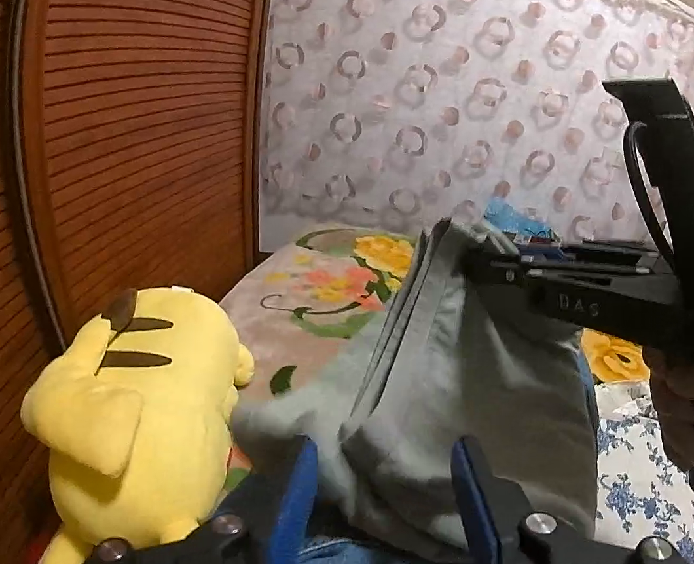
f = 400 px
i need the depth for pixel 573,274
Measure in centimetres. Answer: 14.4 centimetres
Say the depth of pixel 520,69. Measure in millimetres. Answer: 1569 millimetres
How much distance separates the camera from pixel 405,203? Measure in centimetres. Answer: 197.9 centimetres
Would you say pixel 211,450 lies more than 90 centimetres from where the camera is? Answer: No
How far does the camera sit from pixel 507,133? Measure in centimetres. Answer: 172.0 centimetres
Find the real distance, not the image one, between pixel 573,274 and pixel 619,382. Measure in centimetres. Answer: 80.7 centimetres
